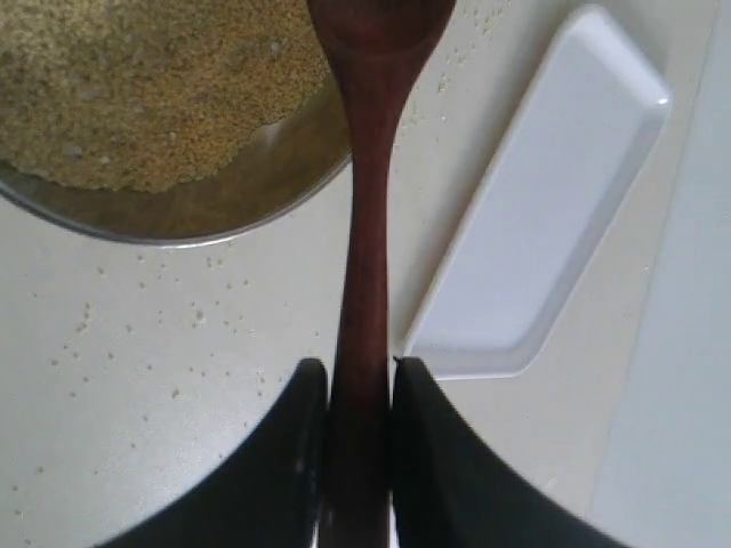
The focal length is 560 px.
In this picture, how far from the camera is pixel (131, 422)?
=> That's 26.3 cm.
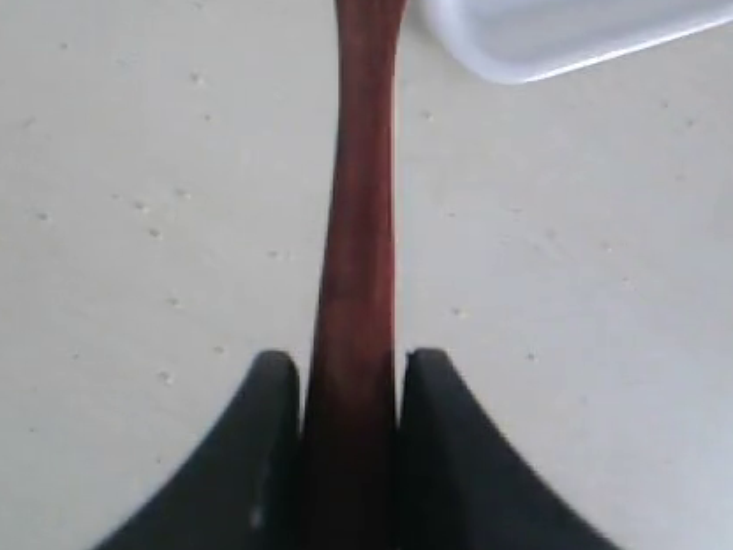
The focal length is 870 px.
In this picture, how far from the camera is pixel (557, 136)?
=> That's 28.8 cm.
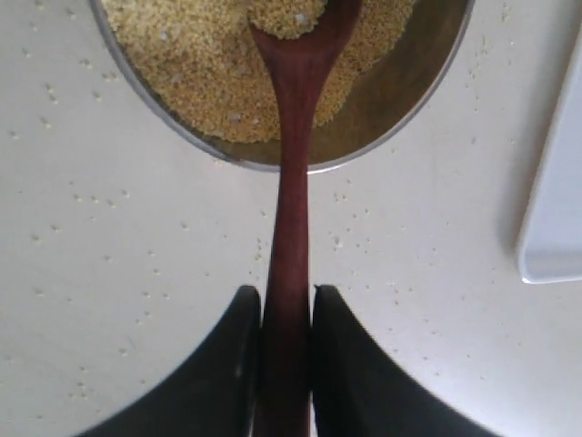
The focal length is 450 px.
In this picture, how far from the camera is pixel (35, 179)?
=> That's 18.6 cm.
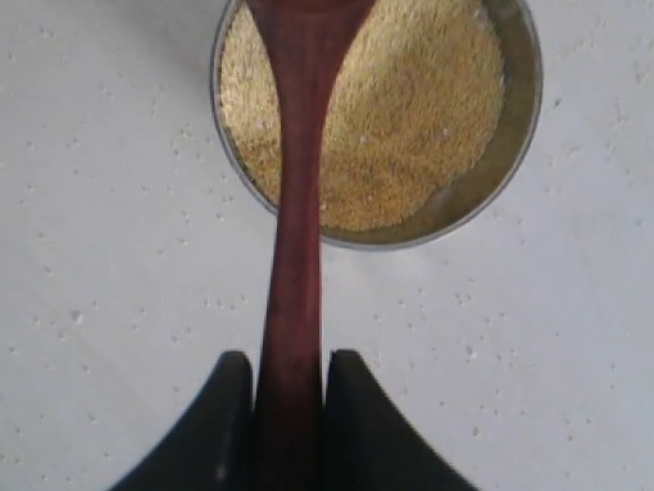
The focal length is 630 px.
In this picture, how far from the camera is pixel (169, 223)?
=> That's 31.9 cm.
